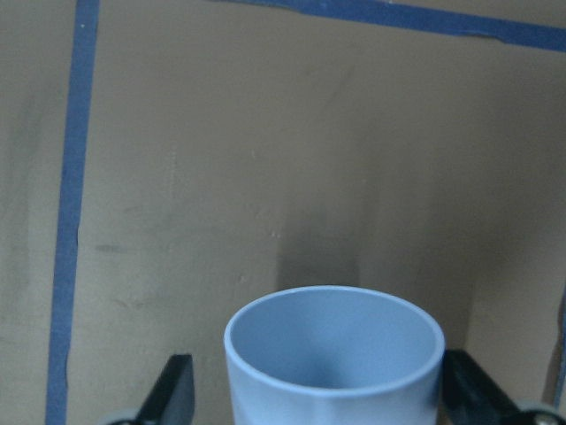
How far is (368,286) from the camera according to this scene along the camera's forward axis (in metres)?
0.194

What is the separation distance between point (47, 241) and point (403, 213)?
166mm

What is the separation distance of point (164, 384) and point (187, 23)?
146mm

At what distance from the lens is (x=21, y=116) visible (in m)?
0.183

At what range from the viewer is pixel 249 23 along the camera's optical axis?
180mm

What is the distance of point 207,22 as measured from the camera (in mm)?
180

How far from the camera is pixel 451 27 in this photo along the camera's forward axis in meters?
0.181

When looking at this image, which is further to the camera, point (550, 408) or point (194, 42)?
point (550, 408)

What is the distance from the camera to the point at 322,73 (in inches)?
7.20

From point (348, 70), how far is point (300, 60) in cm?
2.2

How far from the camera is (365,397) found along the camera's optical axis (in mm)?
125

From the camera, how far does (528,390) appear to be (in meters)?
0.201

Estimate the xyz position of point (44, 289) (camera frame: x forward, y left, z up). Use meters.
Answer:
(0.192, 0.113, -0.036)

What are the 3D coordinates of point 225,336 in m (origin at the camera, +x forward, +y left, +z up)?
(0.157, 0.022, -0.047)

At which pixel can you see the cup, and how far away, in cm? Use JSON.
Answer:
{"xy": [334, 354], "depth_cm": 18.0}

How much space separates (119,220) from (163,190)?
2.5 centimetres
